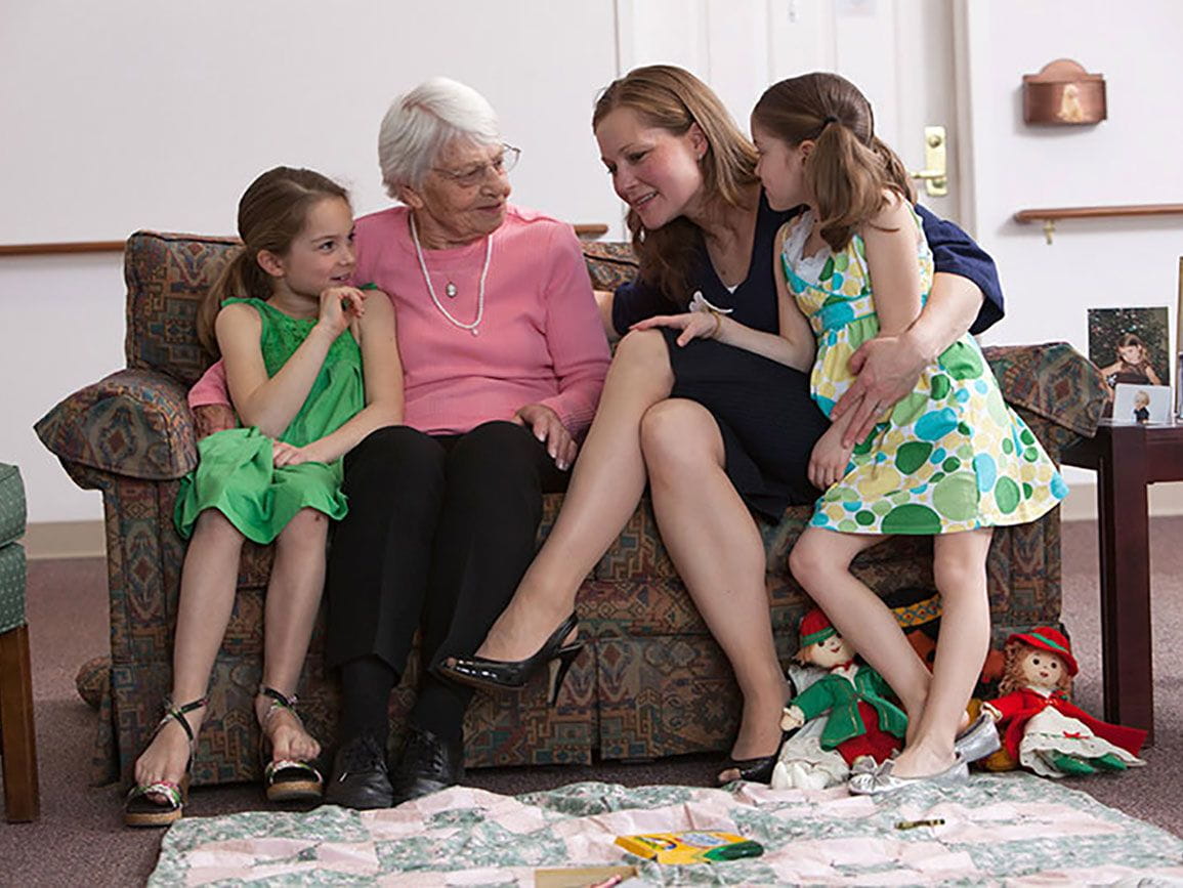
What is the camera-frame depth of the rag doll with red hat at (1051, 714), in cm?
396.9
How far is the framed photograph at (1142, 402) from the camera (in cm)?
437.6
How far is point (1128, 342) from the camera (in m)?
4.560
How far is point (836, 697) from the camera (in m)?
3.969
